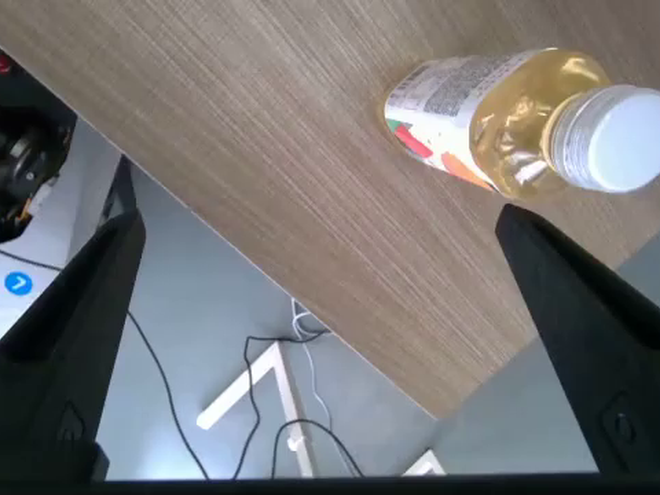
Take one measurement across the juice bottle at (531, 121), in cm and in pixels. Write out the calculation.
True span: about 6.6 cm
Endpoints: (528, 51), (536, 195)
Apparent span = sqrt((536 - 528)^2 + (195 - 51)^2) = 144 px
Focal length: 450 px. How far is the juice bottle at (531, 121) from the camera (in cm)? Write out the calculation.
Distance from the camera = focal length * true span / apparent span = 450 * 6.6 / 144 = 20.6 cm
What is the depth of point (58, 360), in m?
0.075
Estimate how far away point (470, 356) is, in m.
0.428
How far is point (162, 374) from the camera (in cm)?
126.9
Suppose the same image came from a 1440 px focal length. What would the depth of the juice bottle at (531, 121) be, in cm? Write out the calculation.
Distance from the camera = focal length * true span / apparent span = 1440 * 6.6 / 144 = 66.0 cm
